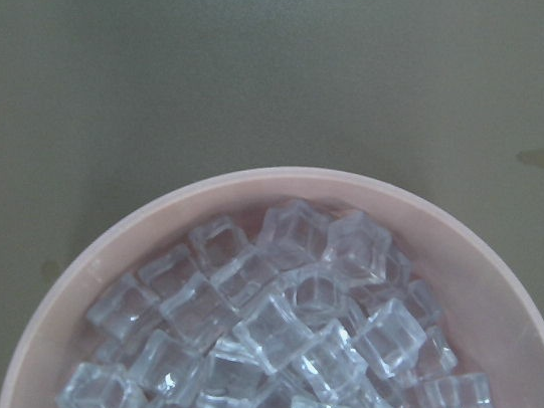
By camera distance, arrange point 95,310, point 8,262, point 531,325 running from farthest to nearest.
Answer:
point 8,262, point 95,310, point 531,325

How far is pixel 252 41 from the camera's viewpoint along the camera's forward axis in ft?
0.848

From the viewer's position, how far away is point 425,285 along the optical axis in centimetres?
21.3

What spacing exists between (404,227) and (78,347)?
143 mm

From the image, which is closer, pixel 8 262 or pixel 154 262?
pixel 154 262

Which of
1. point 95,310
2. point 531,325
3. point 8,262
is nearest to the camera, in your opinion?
point 531,325

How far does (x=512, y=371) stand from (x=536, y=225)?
112 mm

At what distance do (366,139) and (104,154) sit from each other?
145mm

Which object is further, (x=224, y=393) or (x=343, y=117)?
(x=343, y=117)

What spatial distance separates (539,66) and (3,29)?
0.299 meters

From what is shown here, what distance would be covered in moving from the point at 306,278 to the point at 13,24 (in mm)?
207

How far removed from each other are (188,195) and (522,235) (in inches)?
8.03

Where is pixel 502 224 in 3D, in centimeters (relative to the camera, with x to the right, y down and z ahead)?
(13.2, 1.2, 26.4)

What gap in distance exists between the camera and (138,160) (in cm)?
25.6

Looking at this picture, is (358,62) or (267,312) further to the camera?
(358,62)

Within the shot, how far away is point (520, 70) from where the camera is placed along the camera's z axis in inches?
10.43

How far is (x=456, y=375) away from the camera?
0.697 ft

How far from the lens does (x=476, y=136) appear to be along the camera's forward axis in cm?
26.4

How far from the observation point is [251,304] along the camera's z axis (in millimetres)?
197

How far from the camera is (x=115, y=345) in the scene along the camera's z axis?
19.7cm

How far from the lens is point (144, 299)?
0.199m

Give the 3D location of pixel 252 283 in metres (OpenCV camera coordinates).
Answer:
(-0.008, 0.034, 0.198)

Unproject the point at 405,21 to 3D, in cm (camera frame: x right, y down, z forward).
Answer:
(7.5, -10.3, 26.2)
